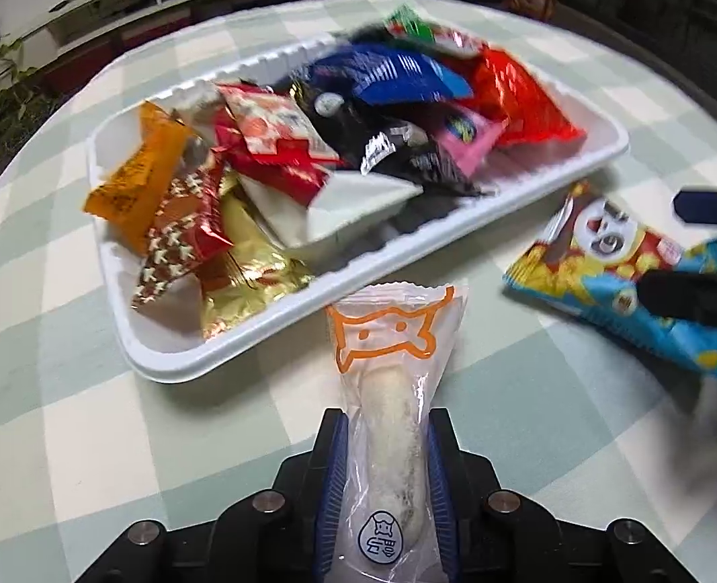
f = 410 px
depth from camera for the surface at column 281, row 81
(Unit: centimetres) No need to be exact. Around 24 cm
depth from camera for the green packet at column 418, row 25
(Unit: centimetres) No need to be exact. Around 20 cm
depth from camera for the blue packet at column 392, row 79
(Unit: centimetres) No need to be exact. Around 19 cm
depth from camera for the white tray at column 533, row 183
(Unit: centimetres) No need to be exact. Around 18 cm
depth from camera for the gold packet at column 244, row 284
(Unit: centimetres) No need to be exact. Around 16 cm
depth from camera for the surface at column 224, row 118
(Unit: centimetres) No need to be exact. Around 19 cm
